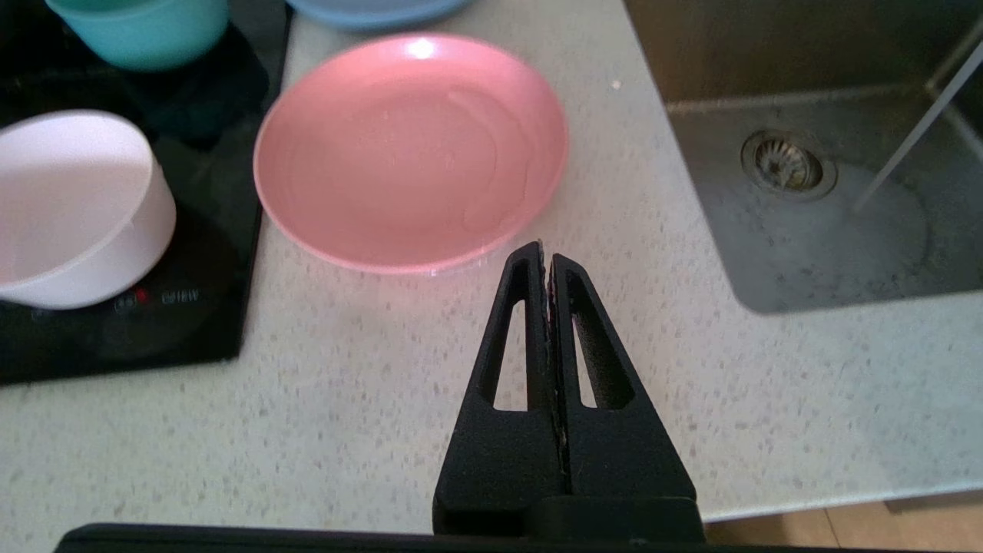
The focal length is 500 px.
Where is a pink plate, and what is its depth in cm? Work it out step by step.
Position in the image: (411, 150)
Endpoints: (266, 212), (556, 96)
Size in pixels = √((556 - 266)² + (212 - 96)²) = 312 px
True size ≈ 20.5 cm
Distance = focal length × true size / size in pixels = 500 × 20.5 / 312 = 32.9 cm
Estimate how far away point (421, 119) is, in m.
0.376
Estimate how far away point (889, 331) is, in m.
0.280
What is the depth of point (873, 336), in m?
0.279
